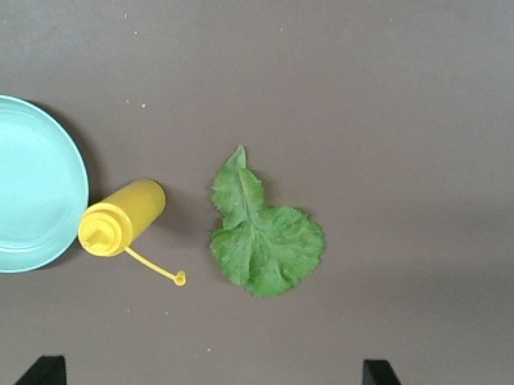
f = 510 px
To close up the space between the gripper and the yellow squeeze bottle, which way should the gripper move sideways? Left.
As the camera sees it, how much left or right, up or down, and forward or back does the lettuce leaf located at (x=265, y=247) need to travel to get to the yellow squeeze bottle located at (x=114, y=221)? In meters, please. 0.129 m to the left, 0.039 m up, 0.144 m back.
